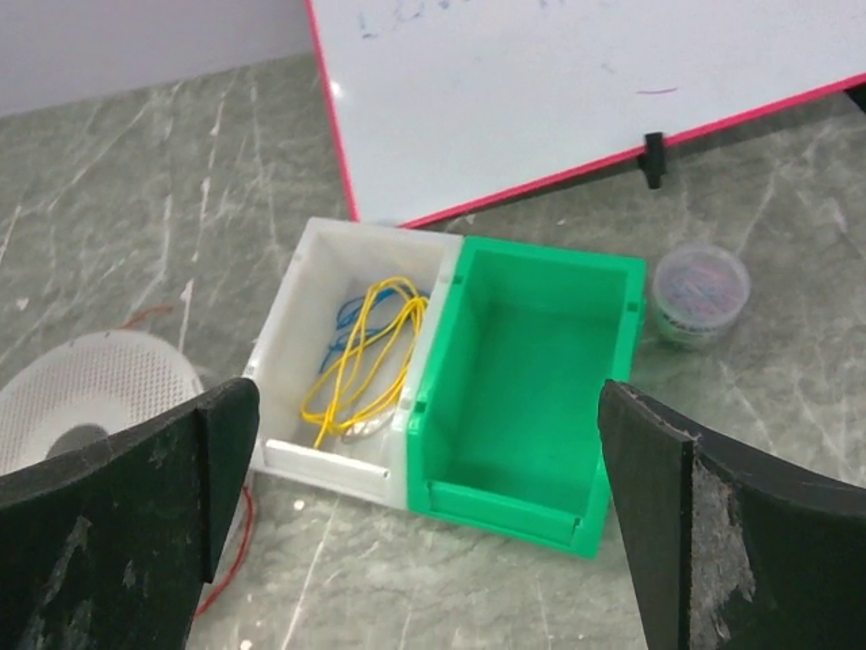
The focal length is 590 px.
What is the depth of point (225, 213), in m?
0.562
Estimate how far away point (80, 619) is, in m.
0.078
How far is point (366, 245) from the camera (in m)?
0.438
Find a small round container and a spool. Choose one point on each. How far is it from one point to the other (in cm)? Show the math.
Small round container: pixel (700, 291), depth ~ 38.6 cm
Spool: pixel (68, 406), depth ~ 42.0 cm
Offset in the image plane ~ 44.8 cm
Depth offset = 42.0 - 38.6 = 3.4 cm
Total distance = sqrt(offset in the image plane**2 + depth offset**2) = sqrt(44.8**2 + 3.4**2) = 44.9 cm
